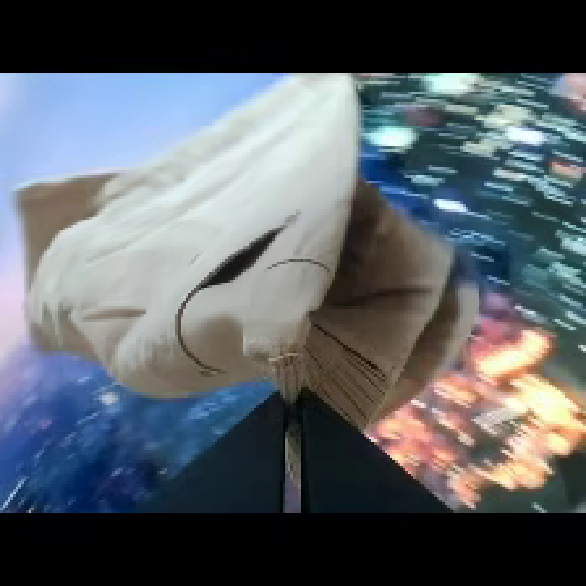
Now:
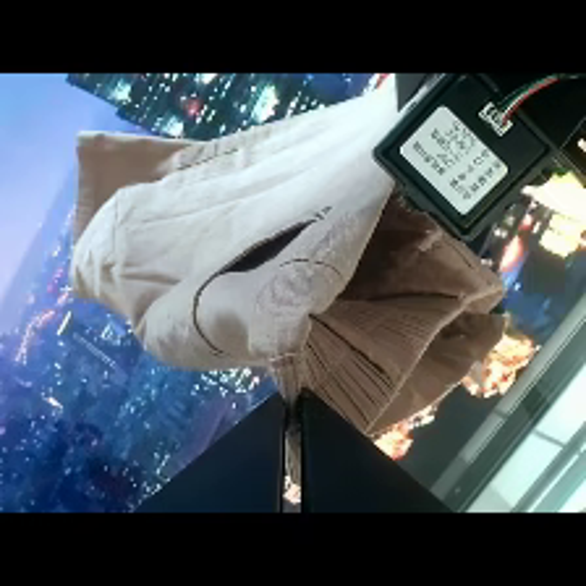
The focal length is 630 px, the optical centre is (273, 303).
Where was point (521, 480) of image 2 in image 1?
out of view
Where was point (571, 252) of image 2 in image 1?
out of view
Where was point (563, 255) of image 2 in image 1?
out of view
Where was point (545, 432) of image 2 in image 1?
out of view
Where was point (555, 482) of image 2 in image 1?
out of view
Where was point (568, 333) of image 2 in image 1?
out of view
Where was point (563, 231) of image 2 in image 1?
out of view
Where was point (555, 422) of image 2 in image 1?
out of view
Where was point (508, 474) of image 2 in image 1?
out of view
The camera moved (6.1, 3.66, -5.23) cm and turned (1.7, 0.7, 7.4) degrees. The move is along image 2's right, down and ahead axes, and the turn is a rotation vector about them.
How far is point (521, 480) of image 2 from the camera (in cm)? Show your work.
Same point in image 1: out of view, so can't triangulate
Estimated depth ~ 46.0 cm
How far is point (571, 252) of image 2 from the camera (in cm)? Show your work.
Same point in image 1: out of view, so can't triangulate
Estimated depth ~ 42.6 cm
